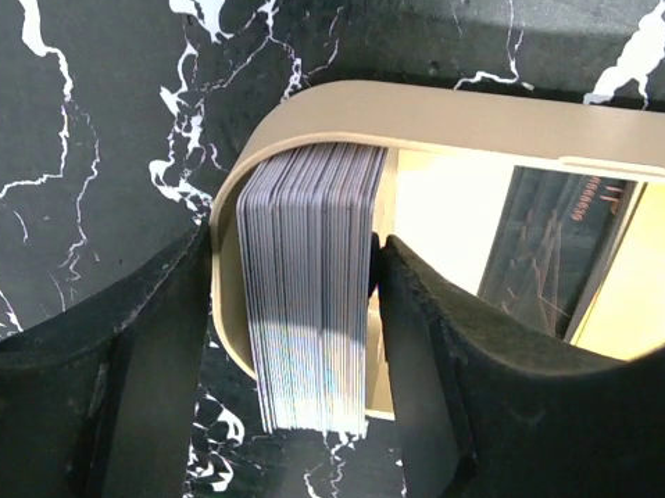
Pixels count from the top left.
To line up with the tan oval tray near [640, 146], the gripper should sidestep right.
With respect to the ribbed grey card, the tan oval tray near [640, 146] is positioned to the right in the frame.
